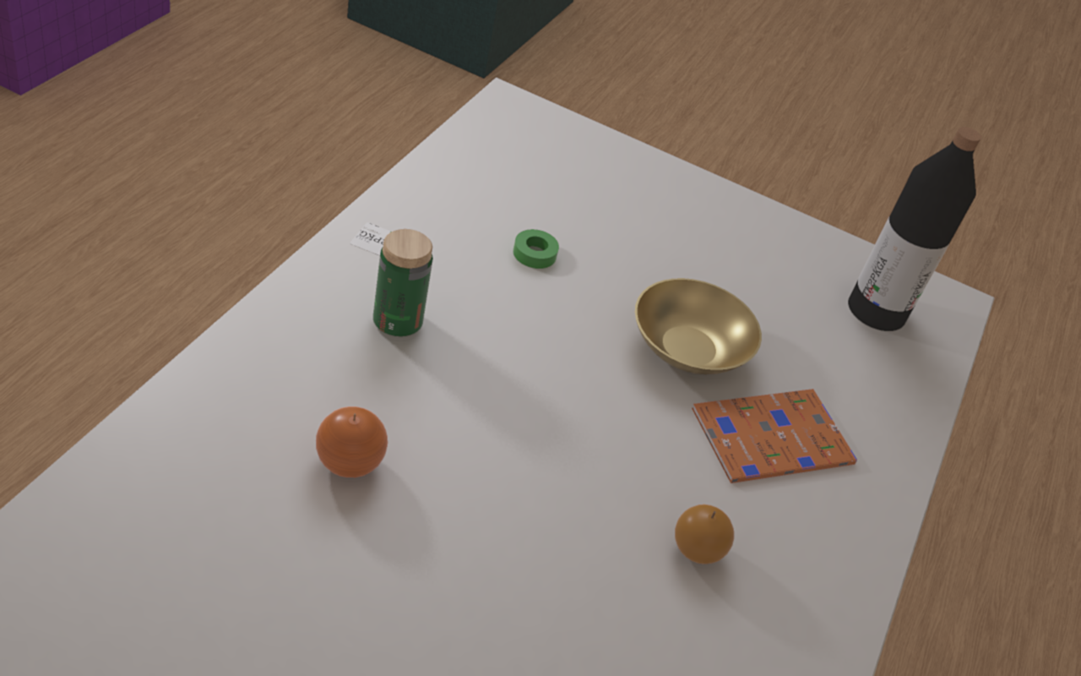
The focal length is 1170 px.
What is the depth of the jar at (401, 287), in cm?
150.6
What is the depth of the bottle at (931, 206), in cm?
166.5
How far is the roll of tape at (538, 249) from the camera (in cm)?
167.1
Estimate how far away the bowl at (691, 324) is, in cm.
153.6
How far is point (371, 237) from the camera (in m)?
1.611
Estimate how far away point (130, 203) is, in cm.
290.2
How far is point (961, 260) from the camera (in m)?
3.379
